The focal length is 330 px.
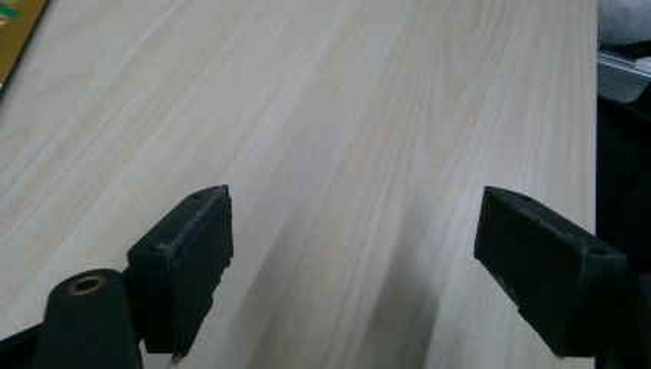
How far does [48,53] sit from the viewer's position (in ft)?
0.539

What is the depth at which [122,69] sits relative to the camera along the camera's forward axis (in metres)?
0.162

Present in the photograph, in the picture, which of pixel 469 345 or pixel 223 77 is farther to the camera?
pixel 223 77

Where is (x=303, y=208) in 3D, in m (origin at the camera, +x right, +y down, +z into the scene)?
(-0.008, 0.010, 0.133)

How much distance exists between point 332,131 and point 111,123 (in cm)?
9.9

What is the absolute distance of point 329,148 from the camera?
0.483 feet

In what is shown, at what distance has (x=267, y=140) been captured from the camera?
14.7cm

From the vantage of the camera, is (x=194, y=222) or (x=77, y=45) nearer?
(x=194, y=222)

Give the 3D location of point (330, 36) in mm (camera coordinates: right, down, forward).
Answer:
(4, -80, 180)

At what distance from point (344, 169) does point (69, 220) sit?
0.358 ft

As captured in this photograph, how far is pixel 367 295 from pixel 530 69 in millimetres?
149

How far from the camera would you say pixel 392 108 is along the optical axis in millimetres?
159

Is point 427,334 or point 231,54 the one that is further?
point 231,54

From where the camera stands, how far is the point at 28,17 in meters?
0.170

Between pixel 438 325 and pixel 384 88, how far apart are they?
109 mm

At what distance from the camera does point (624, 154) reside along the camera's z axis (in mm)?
221

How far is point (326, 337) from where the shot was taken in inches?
4.41

